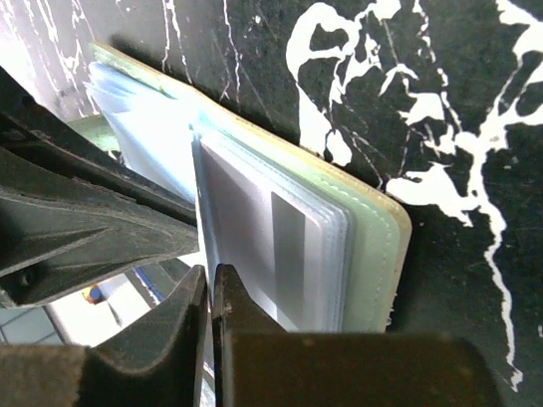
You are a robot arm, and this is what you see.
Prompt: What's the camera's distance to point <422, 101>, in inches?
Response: Somewhere near 3.2 inches.

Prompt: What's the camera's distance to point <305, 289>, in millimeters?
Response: Roughly 123 millimeters.

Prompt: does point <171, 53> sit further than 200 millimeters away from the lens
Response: No.

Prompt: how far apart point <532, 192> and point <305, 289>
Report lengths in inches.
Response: Roughly 2.6 inches.

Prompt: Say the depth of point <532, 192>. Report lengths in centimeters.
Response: About 7.3 centimeters.

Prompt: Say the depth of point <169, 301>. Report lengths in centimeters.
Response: Close to 10.4 centimeters.

